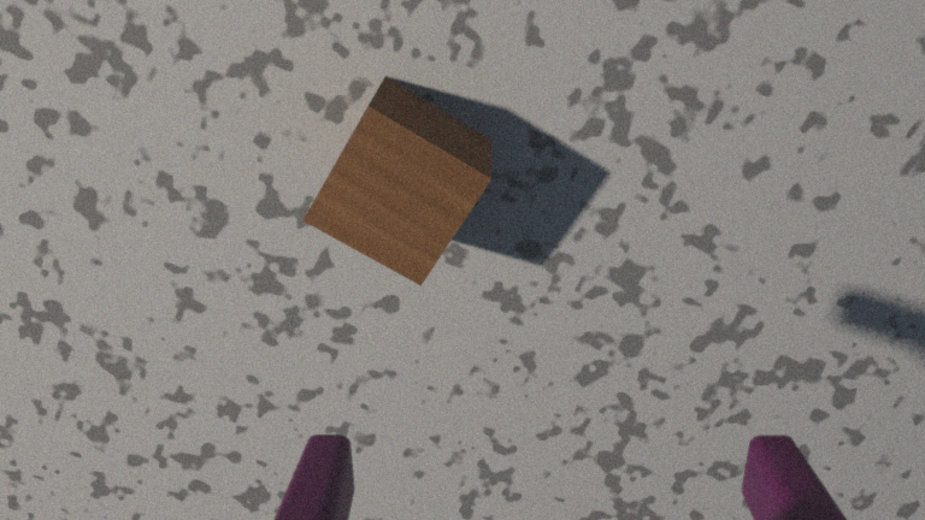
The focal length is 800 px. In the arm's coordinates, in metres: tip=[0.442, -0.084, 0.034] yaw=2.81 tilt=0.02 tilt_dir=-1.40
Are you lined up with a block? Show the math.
Block: pixel (402, 182)
Going straight down, the gripper lands at: (519, 183)
Error right in the picture ≈ -0.031 m
Error up in the picture ≈ 0.013 m
Picture right, in the arm's axes = (cos(yaw), sin(yaw)) = (cos(2.81), sin(2.81)) = (-0.946, 0.326)
Picture up, in the arm's axes = (-sin(yaw), cos(yaw)) = (-0.326, -0.946)
Move = error right × picture right + error up × picture up = -0.031 × (-0.946, 0.326) + 0.013 × (-0.326, -0.946) = (0.025, -0.022) m
Goal = tip + move = (0.442, -0.084) + (0.025, -0.022) = (0.467, -0.106) m
Length of the move = √(0.025² + (-0.022)²) = 0.033 m
Lined up (within 0.02 m)? 0.033 ≥ 0.02, so no
